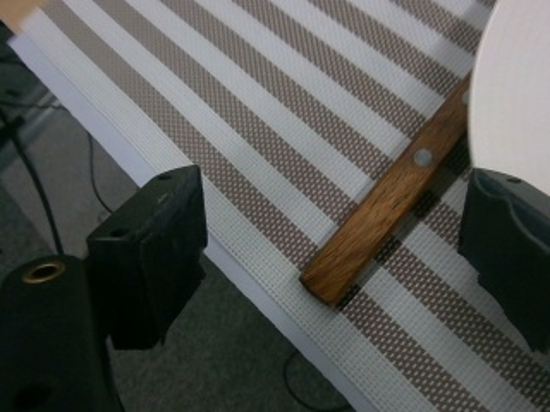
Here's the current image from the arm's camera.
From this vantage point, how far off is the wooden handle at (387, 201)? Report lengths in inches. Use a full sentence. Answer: The camera is separated from the wooden handle at (387, 201) by 5.4 in.
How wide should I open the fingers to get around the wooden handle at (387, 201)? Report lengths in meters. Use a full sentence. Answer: In reality, the wooden handle at (387, 201) is 0.015 m wide.
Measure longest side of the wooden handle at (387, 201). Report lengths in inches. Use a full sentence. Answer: Based on the photo, the length of the wooden handle at (387, 201) is estimated at 3.6 in.
